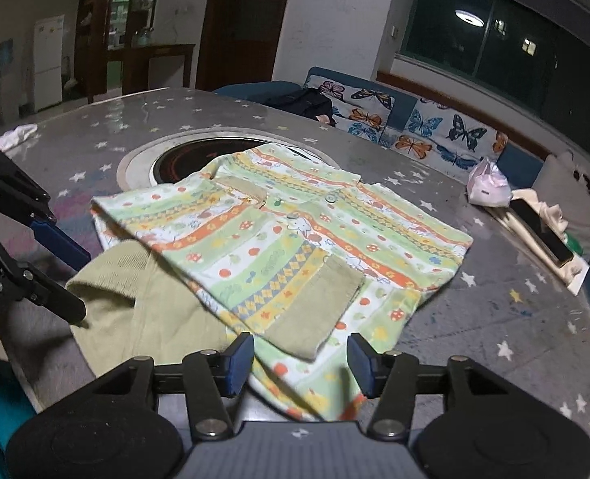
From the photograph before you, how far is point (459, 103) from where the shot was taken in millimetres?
1811

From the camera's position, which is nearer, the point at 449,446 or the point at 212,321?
the point at 449,446

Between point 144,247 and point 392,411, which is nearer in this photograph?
point 392,411

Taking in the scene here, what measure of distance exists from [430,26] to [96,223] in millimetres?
2906

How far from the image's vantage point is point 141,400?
57 mm

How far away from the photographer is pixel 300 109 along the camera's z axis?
149.7cm

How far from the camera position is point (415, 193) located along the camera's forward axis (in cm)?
45.4

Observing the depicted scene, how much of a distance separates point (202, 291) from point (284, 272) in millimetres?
64

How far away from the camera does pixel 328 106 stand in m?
1.591

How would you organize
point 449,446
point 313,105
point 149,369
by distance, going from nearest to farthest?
point 449,446 → point 149,369 → point 313,105

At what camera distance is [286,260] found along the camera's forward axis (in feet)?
0.778

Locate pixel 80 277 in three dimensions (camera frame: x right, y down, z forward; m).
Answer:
(-0.148, 0.022, 0.169)

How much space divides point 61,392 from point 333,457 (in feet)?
0.580

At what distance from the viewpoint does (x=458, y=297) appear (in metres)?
0.268

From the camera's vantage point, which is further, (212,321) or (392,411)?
(212,321)

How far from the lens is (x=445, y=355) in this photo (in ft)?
0.678

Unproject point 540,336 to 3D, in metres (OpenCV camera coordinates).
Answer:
(0.275, 0.101, 0.240)

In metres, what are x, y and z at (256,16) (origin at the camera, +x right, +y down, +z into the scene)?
(-0.345, -2.019, 2.150)

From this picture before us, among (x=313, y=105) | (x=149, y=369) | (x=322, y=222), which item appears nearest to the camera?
(x=149, y=369)

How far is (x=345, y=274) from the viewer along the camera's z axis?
0.801 ft

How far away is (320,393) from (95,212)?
26.0 centimetres

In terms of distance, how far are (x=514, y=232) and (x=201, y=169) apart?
517 millimetres

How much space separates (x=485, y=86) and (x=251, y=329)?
2.832m
